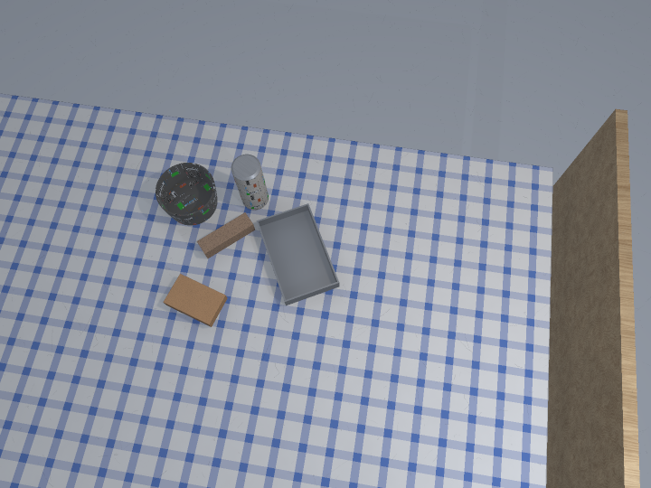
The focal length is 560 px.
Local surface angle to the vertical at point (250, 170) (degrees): 89
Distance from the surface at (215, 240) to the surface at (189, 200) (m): 0.116
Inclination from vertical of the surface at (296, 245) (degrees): 90
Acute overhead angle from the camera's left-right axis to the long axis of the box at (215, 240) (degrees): 34
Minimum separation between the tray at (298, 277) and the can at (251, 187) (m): 0.032
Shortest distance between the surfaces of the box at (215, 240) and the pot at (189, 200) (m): 0.037
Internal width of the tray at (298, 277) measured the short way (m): 0.100
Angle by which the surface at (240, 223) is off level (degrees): 0
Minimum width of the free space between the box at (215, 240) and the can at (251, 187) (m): 0.018
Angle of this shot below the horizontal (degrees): 69
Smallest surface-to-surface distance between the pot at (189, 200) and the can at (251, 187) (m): 0.043
